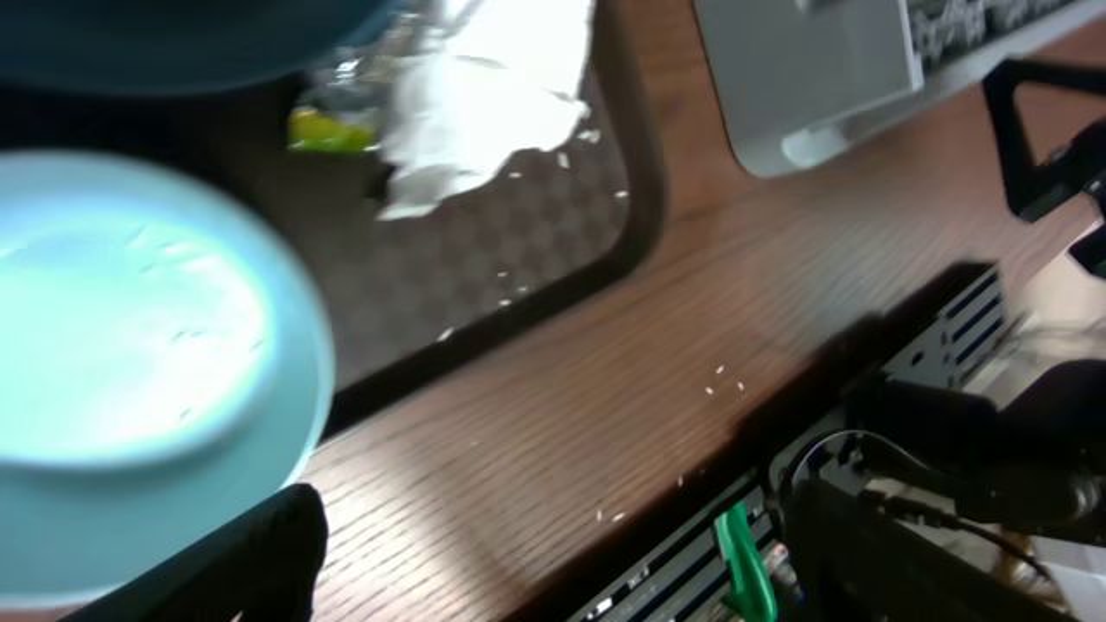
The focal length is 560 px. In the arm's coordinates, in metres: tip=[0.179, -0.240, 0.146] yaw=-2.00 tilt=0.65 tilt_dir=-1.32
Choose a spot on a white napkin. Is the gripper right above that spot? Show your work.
White napkin: at (486, 97)
Where the gripper would land: (361, 371)
Offset right in the image ≈ 0.037 m
Offset up in the image ≈ 0.104 m
Image right, in the arm's axes = (cos(yaw), sin(yaw)) = (cos(-2.00), sin(-2.00)) = (-0.416, -0.909)
Image up, in the arm's axes = (-sin(yaw), cos(yaw)) = (0.909, -0.416)
Move = offset right × image right + offset up × image up = 0.037 × (-0.416, -0.909) + 0.104 × (0.909, -0.416) = (0.079, -0.077) m
New position = tip + move = (0.179, -0.240) + (0.079, -0.077) = (0.258, -0.317) m
Length of the move = √(0.079² + (-0.077)²) = 0.110 m
Lined up (within 0.02 m)? 0.110 ≥ 0.02, so no
